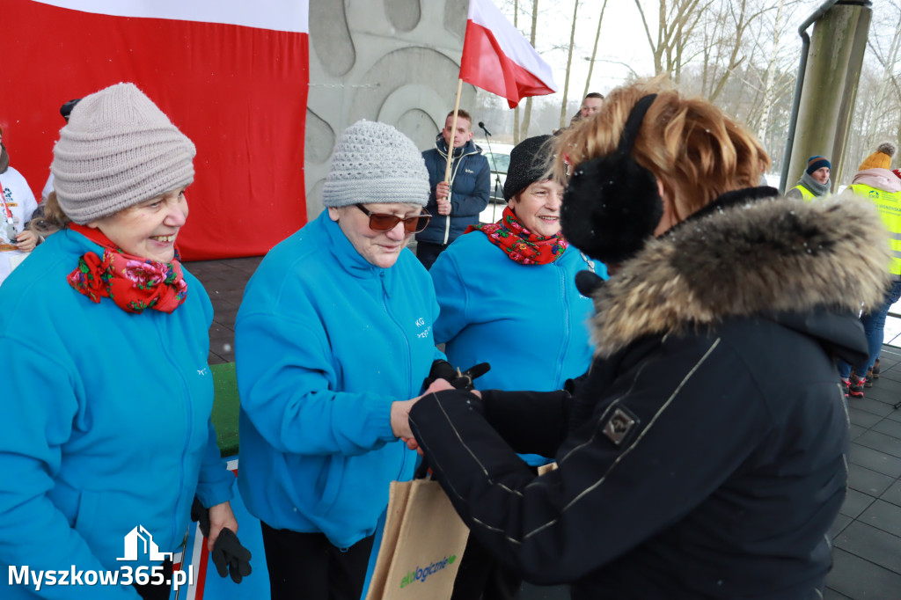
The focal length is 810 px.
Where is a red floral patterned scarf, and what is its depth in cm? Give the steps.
Position in the image: (127, 277)
Opposite edges: (78, 260), (186, 297)
Size in the image = sqrt((186 - 78)^2 + (297 - 260)^2) = 114 px
Actual size ≈ 19.4 cm
Distance = focal length * actual size / size in the image = 810 * 19.4 / 114 = 137.8 cm
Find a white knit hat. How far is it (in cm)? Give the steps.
Position in the image: (117, 155)
Opposite edges: (54, 187), (172, 124)
Size in the image = sqrt((172 - 54)^2 + (187 - 124)^2) = 134 px
Actual size ≈ 22.5 cm
Distance = focal length * actual size / size in the image = 810 * 22.5 / 134 = 136.0 cm
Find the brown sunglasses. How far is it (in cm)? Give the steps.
Position in the image: (394, 220)
Opposite edges: (354, 205), (428, 224)
Size in the image = sqrt((428 - 354)^2 + (224 - 205)^2) = 76 px
Actual size ≈ 14.9 cm
Distance = focal length * actual size / size in the image = 810 * 14.9 / 76 = 158.8 cm
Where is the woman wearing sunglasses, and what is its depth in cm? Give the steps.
Position in the image: (336, 366)
Opposite edges: (296, 596), (376, 124)
Size in the image = sqrt((376 - 296)^2 + (596 - 124)^2) = 479 px
Actual size ≈ 93.9 cm
Distance = focal length * actual size / size in the image = 810 * 93.9 / 479 = 158.8 cm
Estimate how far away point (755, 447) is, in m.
1.021
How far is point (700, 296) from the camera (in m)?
1.021
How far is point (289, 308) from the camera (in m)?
1.498
